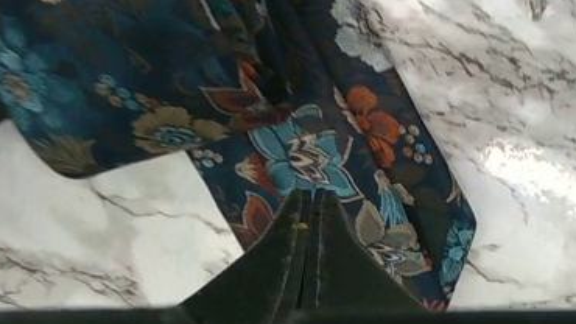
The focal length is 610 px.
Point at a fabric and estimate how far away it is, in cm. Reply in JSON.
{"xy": [159, 3], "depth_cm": 13.0}
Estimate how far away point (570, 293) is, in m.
0.21
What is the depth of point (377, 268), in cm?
9.6
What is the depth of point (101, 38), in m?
0.14
